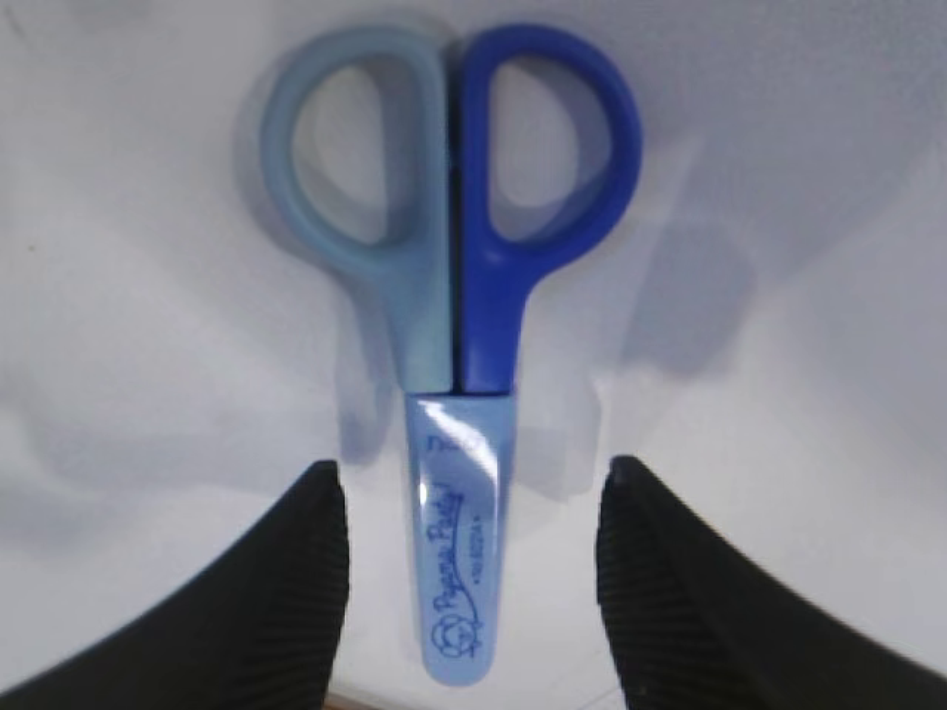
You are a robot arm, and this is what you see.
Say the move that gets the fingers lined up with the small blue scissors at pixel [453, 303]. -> Move 0.1 in to the left and 1.2 in up.
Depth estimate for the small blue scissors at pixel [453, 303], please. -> Approximately 4.4 in.
